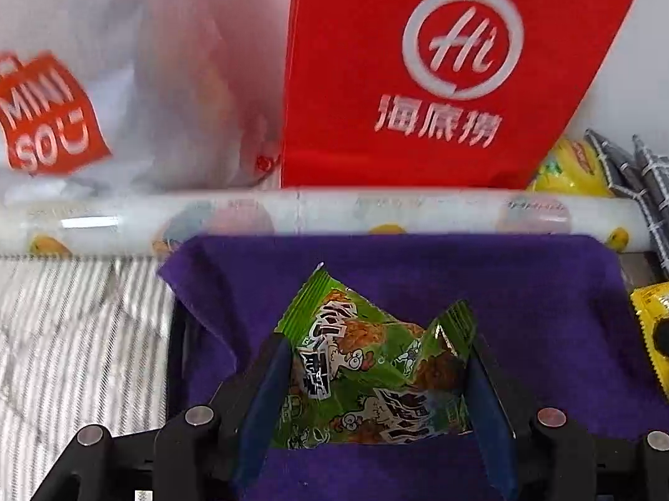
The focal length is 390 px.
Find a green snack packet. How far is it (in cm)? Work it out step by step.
Position in the image: (373, 379)
Edge pixels: (293, 356), (465, 363)
Span in the image = √((465 - 293)² + (363 - 356)²) = 172 px
True span ≈ 4.7 cm
Distance from the camera = focal length · true span / span in the image = 390 · 4.7 / 172 = 10.7 cm
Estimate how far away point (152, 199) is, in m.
0.221
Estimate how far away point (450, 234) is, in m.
0.272
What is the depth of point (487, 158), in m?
0.302
